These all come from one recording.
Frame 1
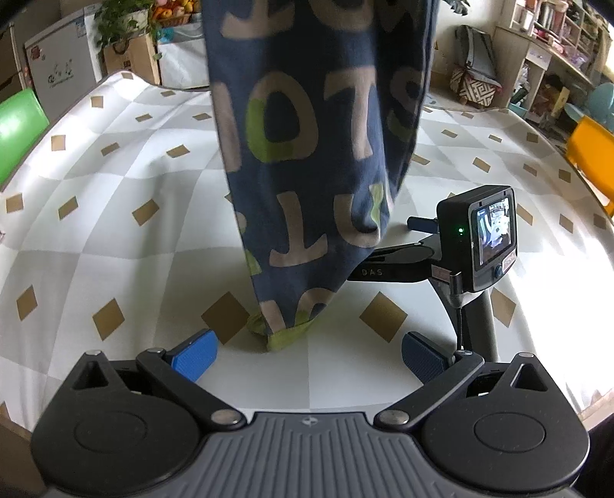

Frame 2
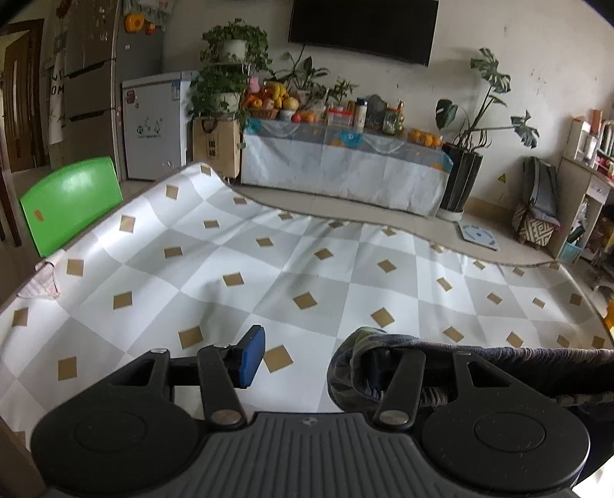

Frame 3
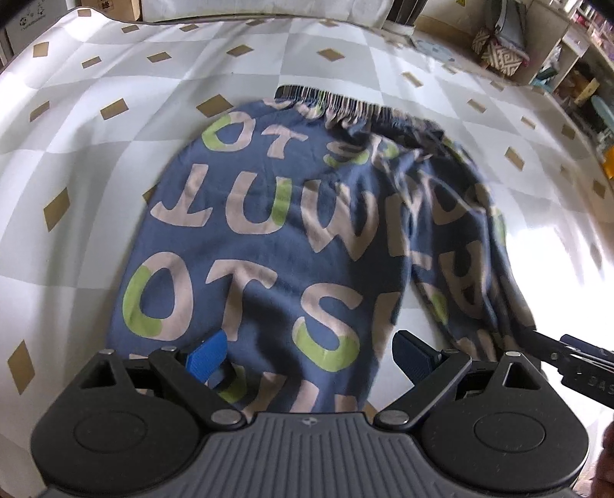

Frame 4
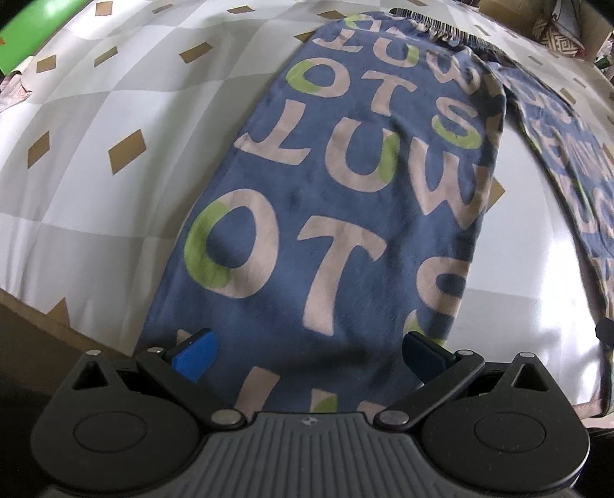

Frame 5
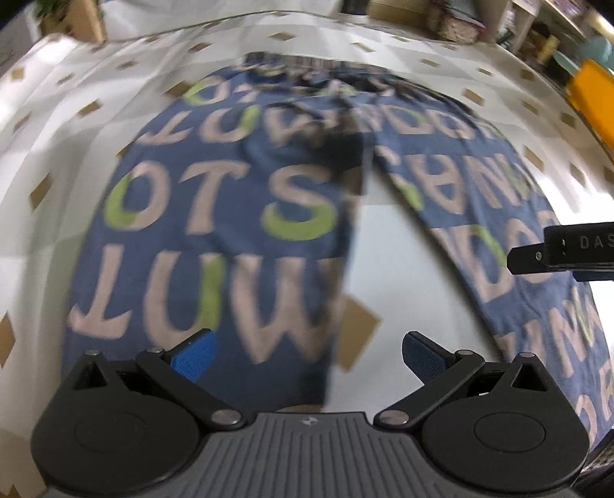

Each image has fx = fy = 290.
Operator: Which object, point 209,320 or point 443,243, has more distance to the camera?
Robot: point 443,243
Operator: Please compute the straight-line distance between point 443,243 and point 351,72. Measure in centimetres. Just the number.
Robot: 30.7
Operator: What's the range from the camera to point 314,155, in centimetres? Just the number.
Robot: 23.8
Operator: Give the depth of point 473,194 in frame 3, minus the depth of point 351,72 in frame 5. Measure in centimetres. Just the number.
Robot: -7.8
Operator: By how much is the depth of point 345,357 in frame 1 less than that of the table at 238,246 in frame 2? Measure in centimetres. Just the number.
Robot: 46.5
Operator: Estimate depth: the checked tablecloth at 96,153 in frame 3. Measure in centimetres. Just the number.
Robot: 25.9
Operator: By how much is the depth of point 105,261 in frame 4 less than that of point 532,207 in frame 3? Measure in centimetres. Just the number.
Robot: 13.5
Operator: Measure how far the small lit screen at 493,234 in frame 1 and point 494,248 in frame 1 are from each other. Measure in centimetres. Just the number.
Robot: 1.2
